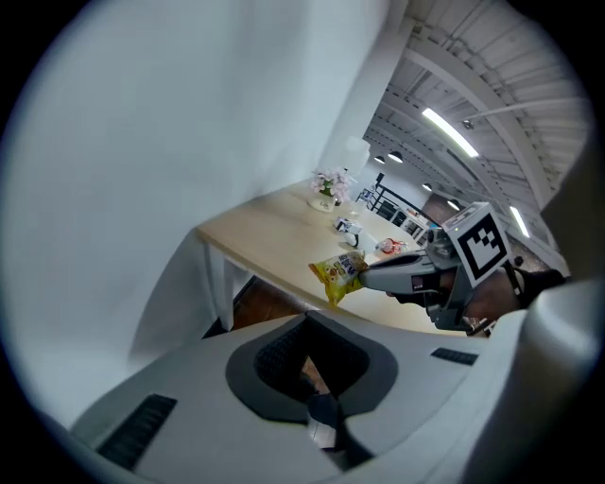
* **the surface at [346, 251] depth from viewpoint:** 44.4 cm
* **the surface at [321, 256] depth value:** 37.8 cm
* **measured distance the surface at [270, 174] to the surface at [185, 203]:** 35.7 cm
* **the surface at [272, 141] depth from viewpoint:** 41.3 cm
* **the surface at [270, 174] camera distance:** 52.1 cm
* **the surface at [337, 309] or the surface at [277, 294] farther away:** the surface at [277, 294]
